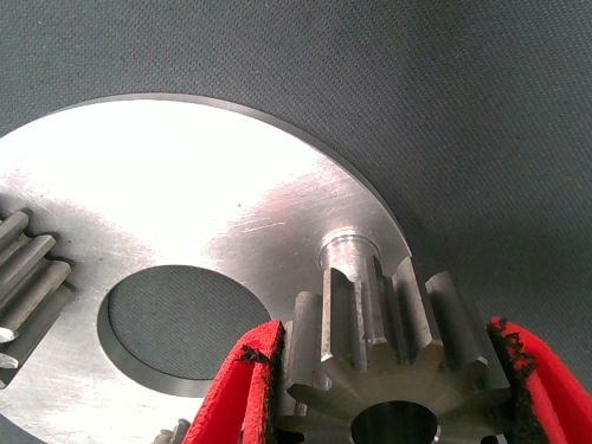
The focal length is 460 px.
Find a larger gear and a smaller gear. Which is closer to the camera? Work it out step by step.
Larger gear: at (396, 384), depth ~ 7.3 cm
Smaller gear: at (14, 294), depth ~ 10.3 cm
Depths: 7.3 < 10.3
Closer to the camera: larger gear
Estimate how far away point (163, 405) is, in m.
0.148
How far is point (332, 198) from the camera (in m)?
0.117
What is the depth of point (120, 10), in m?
0.101
